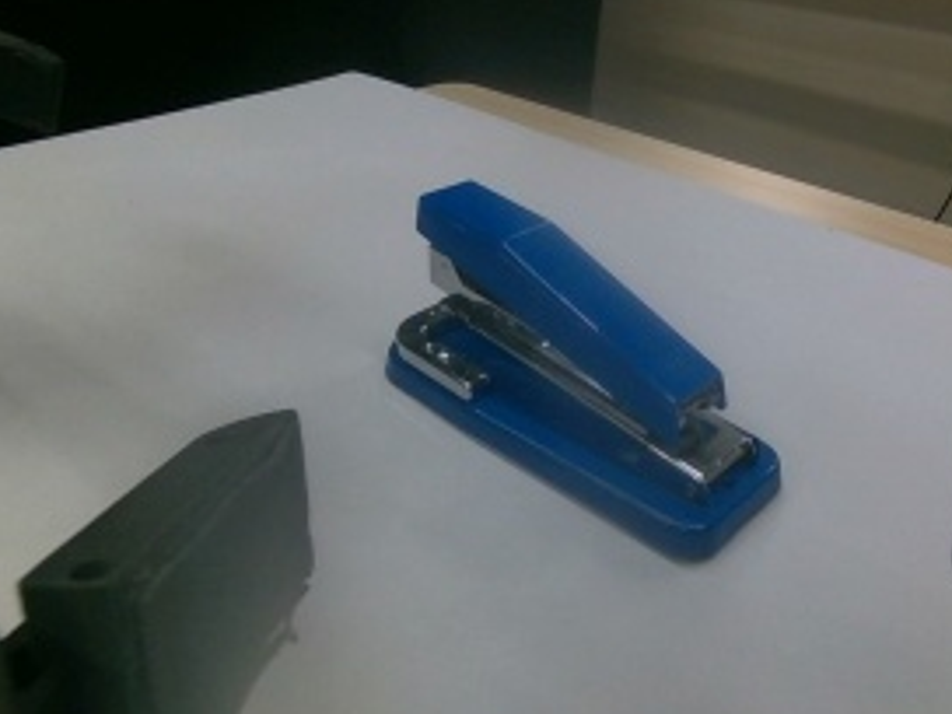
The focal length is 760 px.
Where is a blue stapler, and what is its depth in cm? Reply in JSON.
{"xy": [537, 358], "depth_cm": 23.0}
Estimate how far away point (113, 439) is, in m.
0.233
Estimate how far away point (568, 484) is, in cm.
21.6
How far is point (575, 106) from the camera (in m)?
1.308
